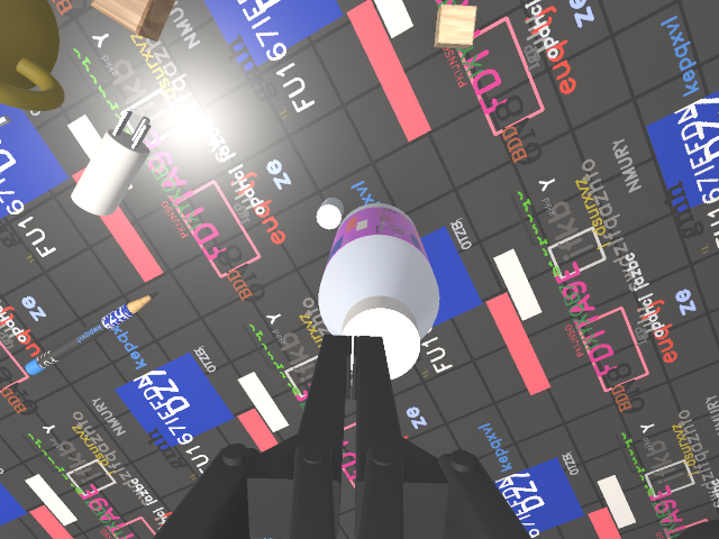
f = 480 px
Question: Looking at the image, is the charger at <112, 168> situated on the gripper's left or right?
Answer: left

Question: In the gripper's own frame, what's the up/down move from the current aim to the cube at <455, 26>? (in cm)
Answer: up by 12.1

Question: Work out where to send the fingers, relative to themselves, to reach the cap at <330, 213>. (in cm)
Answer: left by 1.5, then up by 1.7, then forward by 15.0

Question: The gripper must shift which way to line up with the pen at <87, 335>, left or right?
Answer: left

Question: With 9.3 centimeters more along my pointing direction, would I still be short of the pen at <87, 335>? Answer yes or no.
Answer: yes

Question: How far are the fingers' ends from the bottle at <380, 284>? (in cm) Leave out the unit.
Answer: 5.1

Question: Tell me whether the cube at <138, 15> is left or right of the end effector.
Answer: left

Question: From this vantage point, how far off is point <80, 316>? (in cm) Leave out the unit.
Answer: 34.6

